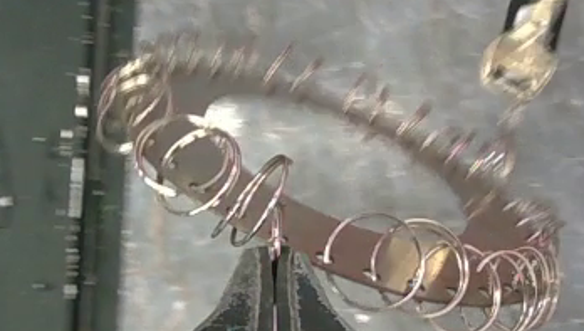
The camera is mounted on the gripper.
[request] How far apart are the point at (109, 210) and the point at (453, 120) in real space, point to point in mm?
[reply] 185 mm
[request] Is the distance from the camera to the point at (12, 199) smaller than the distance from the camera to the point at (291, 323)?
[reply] no
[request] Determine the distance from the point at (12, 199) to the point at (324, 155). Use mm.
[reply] 170 mm
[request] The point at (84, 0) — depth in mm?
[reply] 403 mm
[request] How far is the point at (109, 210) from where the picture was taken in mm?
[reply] 383 mm
